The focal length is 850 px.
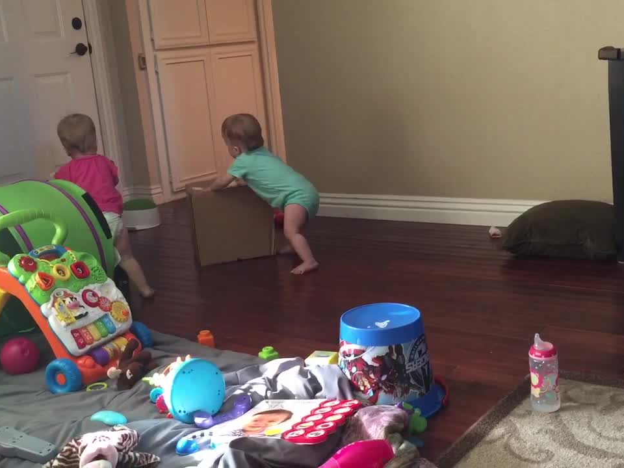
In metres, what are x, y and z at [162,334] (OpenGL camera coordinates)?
(-0.47, -0.31, -2.64)

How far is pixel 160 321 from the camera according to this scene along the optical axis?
2.85 m

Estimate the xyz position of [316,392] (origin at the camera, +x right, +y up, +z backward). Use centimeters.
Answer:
(1, -38, -202)

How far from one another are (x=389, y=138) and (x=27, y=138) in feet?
6.64

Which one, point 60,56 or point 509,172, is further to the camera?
point 60,56

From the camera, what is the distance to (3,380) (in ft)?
7.82

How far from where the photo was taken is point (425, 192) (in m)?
3.91

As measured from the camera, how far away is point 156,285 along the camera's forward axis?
3.30 m

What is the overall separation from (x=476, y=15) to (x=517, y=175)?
2.29 ft

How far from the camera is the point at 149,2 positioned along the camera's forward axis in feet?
16.1

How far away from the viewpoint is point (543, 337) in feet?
7.75

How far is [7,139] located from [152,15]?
1.12m

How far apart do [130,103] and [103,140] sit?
27 centimetres

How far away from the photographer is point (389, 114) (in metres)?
3.92

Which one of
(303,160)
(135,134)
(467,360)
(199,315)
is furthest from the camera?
(135,134)

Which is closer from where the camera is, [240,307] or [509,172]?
[240,307]

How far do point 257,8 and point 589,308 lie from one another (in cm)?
357

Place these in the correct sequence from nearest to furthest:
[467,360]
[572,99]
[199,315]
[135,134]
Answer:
[467,360] → [199,315] → [572,99] → [135,134]

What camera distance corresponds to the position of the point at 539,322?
8.17ft

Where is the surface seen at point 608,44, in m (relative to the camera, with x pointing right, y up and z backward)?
(1.15, 0.74, -3.32)

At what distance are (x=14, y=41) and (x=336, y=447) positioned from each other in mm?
3526

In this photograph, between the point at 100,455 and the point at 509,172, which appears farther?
the point at 509,172

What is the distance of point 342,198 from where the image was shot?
4.17 meters
